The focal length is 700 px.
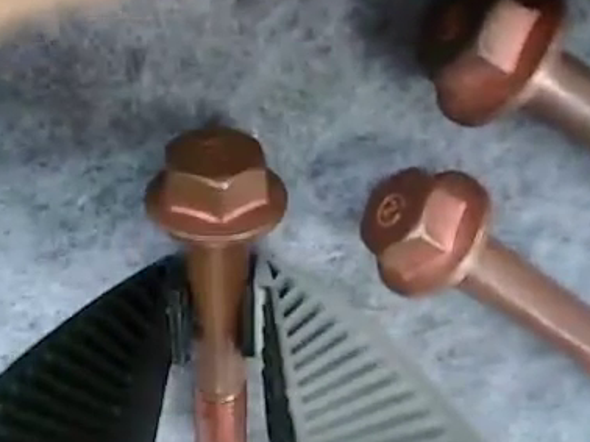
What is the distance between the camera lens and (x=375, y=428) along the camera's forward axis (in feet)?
0.287

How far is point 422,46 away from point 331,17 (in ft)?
0.041

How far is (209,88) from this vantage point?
0.289 ft

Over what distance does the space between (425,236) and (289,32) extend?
1.25 inches

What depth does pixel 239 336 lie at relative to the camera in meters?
0.112

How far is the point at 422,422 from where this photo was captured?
88 mm

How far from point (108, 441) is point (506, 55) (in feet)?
0.215

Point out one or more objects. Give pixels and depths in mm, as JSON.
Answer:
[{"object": "bolt", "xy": [216, 196], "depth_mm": 87}]

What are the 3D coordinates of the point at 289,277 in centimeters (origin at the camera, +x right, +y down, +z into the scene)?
(-0.1, 0.8, 10.8)

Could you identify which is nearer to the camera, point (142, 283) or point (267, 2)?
point (267, 2)

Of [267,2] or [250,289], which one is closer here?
[267,2]

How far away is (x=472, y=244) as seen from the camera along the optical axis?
95 millimetres

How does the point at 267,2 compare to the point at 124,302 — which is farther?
the point at 124,302

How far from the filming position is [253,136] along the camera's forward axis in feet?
0.303

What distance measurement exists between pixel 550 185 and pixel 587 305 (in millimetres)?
24

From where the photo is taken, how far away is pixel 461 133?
9.5 cm

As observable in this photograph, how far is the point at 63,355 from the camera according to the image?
3.76 inches

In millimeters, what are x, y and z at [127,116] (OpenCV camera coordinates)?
(-22, -14, 90)
